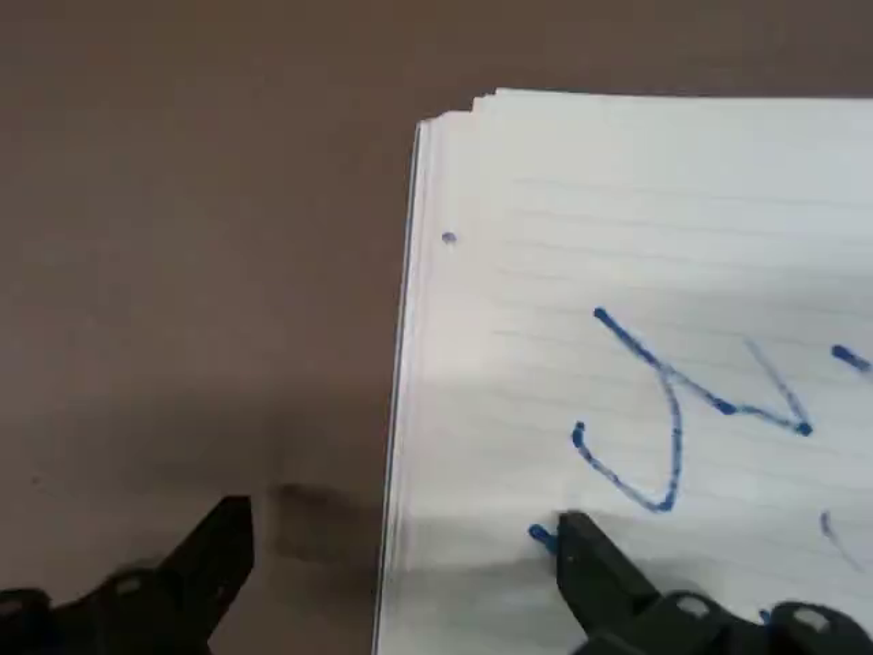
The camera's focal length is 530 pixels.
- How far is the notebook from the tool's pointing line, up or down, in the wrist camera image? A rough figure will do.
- 49 millimetres up
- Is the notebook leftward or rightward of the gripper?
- Right
